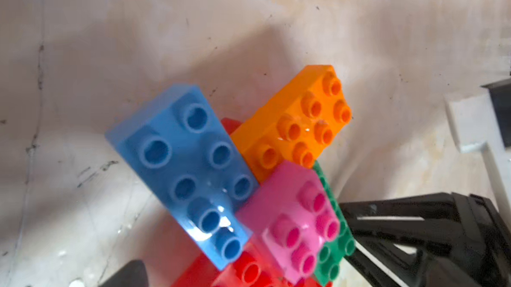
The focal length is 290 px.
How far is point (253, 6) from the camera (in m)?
0.154
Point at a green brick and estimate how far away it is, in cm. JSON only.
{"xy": [340, 248], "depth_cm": 16.1}
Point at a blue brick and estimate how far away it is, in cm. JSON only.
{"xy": [172, 142], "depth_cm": 9.4}
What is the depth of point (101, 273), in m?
0.121
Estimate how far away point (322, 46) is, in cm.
19.1
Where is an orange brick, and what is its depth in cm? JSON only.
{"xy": [295, 125], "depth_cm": 12.7}
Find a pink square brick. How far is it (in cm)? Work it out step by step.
Pixel: (289, 215)
Edges: (261, 184), (321, 247)
Size in pixels = √((321 - 261)² + (247 - 184)²) = 87 px
Physical size ≈ 3.2 cm
Distance = focal length × physical size / size in pixels = 290 × 3.2 / 87 = 10.7 cm
